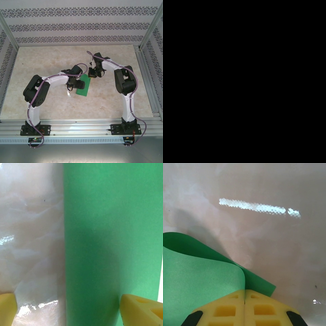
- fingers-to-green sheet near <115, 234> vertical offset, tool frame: 4 centimetres up
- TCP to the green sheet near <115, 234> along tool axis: 2 centimetres
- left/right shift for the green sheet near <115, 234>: 3 centimetres to the right
